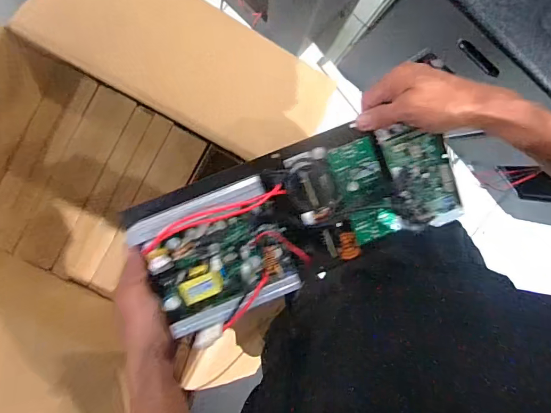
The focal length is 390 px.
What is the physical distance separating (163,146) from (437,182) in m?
0.536

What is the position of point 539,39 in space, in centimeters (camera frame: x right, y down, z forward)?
(49.6, -31.4, 71.8)

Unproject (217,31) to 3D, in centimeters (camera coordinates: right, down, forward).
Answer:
(-9.6, -29.4, 66.2)

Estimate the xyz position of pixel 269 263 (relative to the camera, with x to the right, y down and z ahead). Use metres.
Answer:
(-0.006, 0.058, 0.405)

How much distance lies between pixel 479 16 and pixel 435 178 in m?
0.481

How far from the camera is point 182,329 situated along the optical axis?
39.1cm

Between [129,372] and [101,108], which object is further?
[101,108]

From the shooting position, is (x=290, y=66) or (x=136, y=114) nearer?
(x=290, y=66)

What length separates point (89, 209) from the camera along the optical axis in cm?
77.7

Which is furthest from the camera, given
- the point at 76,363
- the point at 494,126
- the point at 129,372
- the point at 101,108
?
the point at 101,108

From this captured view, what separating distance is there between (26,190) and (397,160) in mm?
669

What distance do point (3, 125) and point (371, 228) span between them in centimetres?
63.3

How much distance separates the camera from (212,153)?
2.497 feet

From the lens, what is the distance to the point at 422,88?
0.354 metres

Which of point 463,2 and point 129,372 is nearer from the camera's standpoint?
point 129,372

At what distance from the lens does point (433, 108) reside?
1.170 ft

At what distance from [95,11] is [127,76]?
4.19 inches

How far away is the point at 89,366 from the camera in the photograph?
1.951ft

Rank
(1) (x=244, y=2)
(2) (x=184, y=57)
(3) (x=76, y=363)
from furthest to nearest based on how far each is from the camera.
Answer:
(1) (x=244, y=2), (2) (x=184, y=57), (3) (x=76, y=363)

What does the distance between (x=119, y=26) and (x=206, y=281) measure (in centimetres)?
47.6

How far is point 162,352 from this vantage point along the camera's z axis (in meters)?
0.410

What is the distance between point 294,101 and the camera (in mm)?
633

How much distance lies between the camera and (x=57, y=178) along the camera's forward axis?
75.6cm
